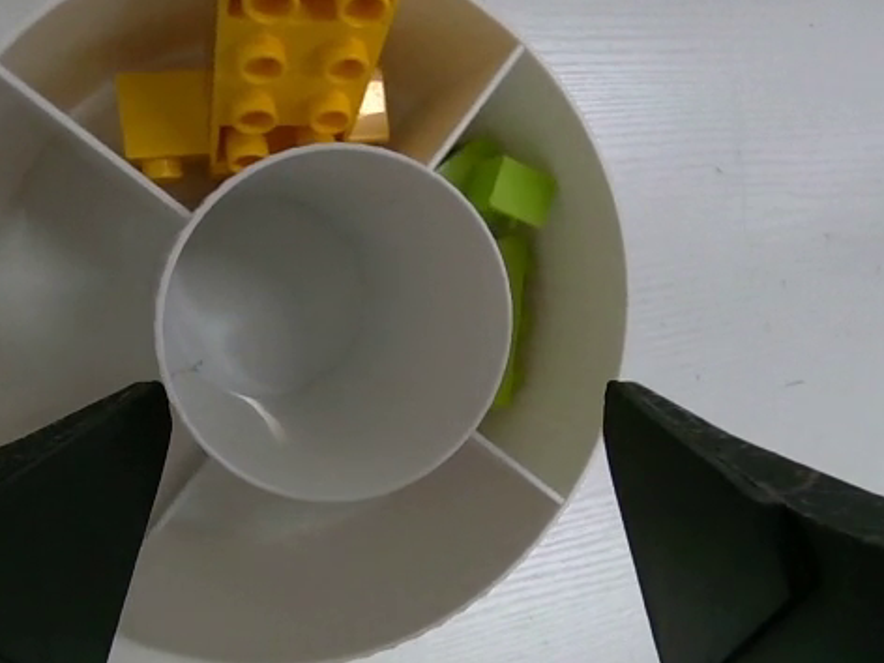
What is the forward (approach-axis) distance from the jaw tips to the small lime-green plastic brick at pixel [510, 190] (cm)?
5.5 centimeters
Advance the TCP 3 centimeters along its approach direction: would it remain short of the white bowl at pixel [36, 240]?
yes
Can you confirm the small lime-green plastic brick at pixel [510, 190] lies to the right of the end effector?
yes
Horizontal alignment with the white bowl at pixel [36, 240] requires moving which way, left or right?
left
